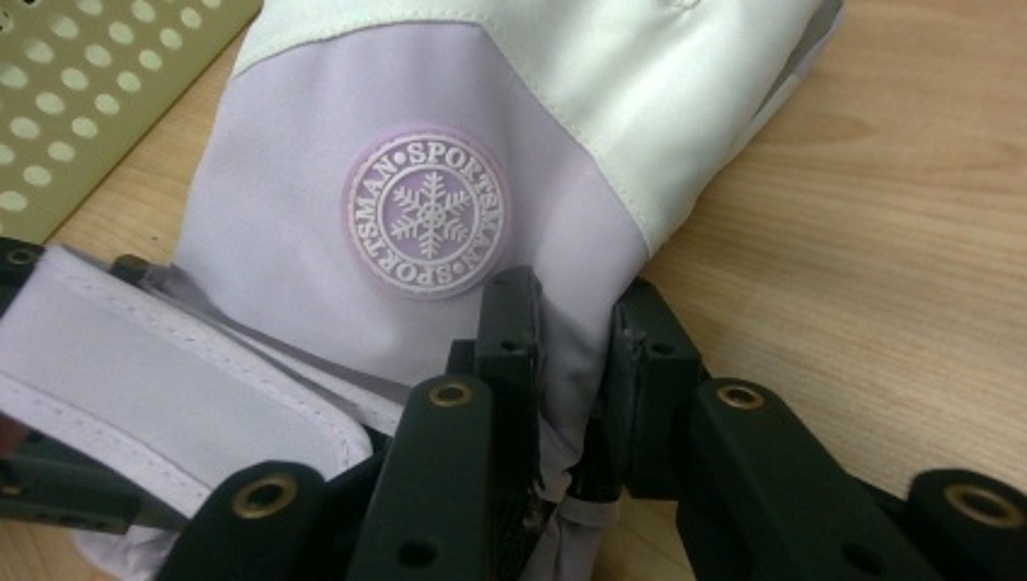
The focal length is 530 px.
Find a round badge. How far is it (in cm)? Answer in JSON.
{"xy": [427, 216], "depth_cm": 9.2}
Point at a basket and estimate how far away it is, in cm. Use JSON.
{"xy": [85, 83], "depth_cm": 23.9}
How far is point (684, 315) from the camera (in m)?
0.142
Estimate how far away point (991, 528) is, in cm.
5.0
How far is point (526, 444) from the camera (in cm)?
7.6
